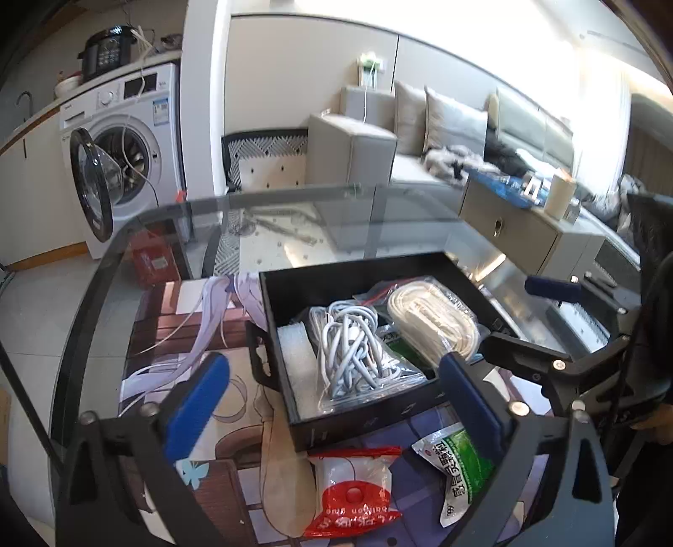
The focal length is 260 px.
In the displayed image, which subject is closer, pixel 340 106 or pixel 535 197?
pixel 535 197

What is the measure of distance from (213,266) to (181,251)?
74mm

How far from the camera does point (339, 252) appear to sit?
380 millimetres

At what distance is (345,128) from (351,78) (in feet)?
2.519

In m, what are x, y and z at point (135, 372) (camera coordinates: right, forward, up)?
(-0.191, 0.181, -0.088)

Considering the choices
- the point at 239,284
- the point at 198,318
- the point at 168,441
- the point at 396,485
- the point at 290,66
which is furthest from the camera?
the point at 290,66

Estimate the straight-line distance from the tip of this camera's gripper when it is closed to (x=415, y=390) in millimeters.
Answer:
55

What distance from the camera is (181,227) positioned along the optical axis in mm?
395

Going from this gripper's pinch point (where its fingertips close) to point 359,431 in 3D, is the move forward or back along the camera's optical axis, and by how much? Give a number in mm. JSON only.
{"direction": "forward", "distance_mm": 27}

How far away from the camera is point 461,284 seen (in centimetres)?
22.3

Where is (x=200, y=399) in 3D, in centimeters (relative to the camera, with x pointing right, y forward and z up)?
(-4.9, 7.8, -4.4)

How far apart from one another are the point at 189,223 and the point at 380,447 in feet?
1.481

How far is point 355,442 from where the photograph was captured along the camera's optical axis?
169 millimetres

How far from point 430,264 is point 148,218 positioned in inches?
20.08

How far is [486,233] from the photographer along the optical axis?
0.787 m

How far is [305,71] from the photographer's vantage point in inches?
45.45

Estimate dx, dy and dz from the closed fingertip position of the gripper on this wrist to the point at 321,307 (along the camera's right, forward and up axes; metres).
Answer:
(-0.011, 0.100, 0.010)

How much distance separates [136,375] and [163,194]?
39.23 inches

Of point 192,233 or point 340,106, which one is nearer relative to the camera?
point 192,233

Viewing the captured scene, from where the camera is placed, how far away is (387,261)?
0.227 m

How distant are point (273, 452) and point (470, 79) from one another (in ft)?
7.571

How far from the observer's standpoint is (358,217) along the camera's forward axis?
489 mm

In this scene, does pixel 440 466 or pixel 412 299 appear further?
pixel 412 299

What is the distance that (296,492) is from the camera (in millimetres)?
134

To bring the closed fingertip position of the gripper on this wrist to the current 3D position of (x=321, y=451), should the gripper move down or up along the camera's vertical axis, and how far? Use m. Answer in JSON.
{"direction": "down", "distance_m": 0.087}

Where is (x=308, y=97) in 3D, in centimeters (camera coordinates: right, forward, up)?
(-15.9, 127.2, 110.1)

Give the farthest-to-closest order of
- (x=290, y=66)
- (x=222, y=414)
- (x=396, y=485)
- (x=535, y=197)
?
1. (x=290, y=66)
2. (x=535, y=197)
3. (x=222, y=414)
4. (x=396, y=485)
